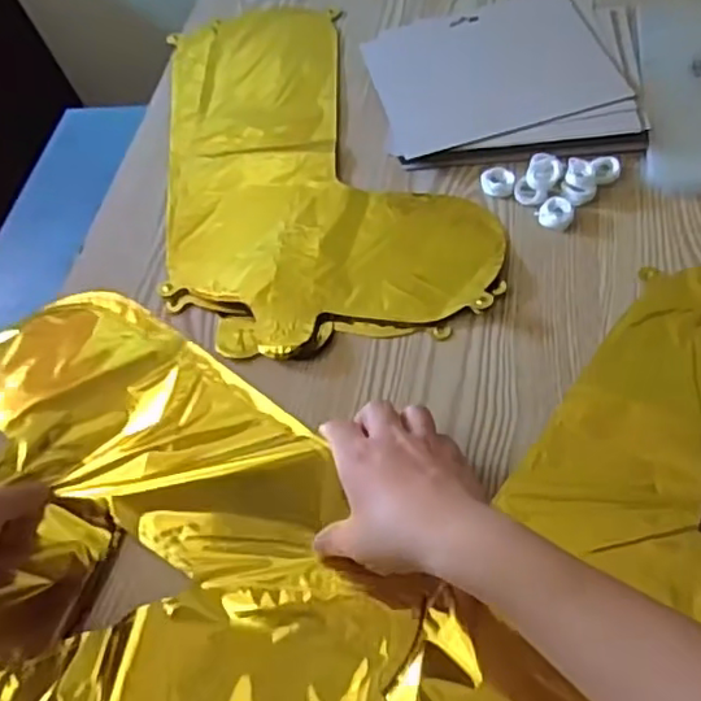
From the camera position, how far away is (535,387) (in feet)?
1.511

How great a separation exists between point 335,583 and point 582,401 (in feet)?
0.602

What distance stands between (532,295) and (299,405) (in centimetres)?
17.6

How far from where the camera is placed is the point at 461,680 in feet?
1.202

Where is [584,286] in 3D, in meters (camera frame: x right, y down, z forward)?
(0.164, -0.045, 0.497)

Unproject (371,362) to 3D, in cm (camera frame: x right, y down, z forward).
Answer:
(1.6, 0.8, 50.0)

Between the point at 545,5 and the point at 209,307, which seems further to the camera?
the point at 545,5

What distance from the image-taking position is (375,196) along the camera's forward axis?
58.8cm

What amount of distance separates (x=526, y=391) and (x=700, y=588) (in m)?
0.156

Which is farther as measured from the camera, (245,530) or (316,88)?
(316,88)

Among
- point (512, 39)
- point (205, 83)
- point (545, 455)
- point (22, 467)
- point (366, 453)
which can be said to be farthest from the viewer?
point (205, 83)

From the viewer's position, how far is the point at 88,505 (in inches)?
18.40

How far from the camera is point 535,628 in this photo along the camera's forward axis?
0.295m

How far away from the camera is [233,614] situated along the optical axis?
1.357 feet

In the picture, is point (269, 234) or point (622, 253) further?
point (269, 234)

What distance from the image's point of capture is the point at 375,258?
547mm

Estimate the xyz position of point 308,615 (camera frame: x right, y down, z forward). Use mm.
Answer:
(-21, 144, 405)

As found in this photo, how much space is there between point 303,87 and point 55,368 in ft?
1.092

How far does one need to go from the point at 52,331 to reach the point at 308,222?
19.9cm

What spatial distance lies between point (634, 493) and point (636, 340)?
0.355ft

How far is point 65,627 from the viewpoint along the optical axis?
1.429 ft

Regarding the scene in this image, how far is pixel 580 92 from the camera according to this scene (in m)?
0.588

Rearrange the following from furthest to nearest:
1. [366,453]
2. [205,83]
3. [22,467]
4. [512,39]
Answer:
[205,83] → [512,39] → [22,467] → [366,453]
